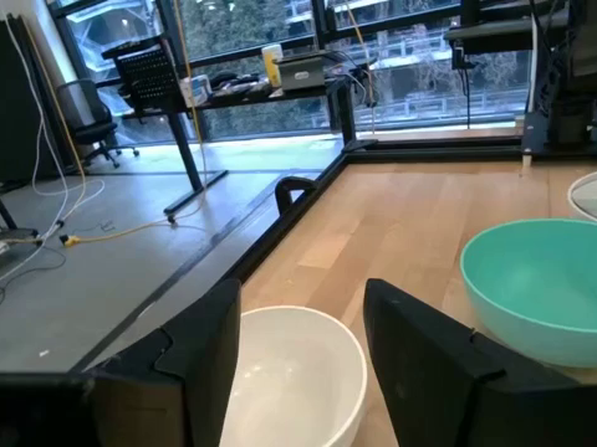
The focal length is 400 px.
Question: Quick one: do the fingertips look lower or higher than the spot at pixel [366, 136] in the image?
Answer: lower

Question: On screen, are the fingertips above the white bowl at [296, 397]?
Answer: yes

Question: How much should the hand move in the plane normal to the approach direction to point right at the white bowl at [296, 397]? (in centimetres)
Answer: right by 1, down by 20

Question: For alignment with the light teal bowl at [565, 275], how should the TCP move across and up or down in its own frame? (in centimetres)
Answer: right by 26, down by 11

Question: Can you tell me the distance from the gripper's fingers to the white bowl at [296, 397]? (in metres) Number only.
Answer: 0.27

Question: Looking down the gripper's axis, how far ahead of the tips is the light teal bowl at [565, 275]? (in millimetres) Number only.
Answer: 233

